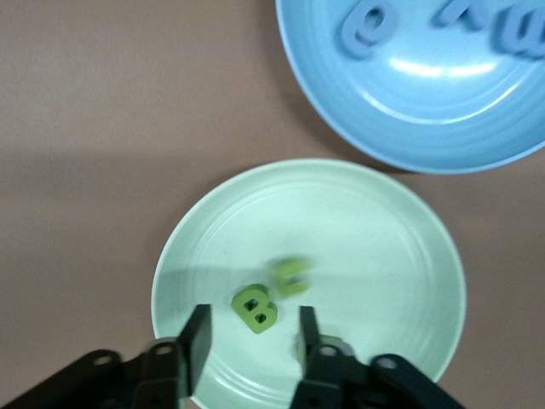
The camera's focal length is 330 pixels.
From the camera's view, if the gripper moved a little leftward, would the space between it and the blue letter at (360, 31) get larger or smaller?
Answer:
larger
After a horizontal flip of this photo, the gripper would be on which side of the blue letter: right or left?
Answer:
right
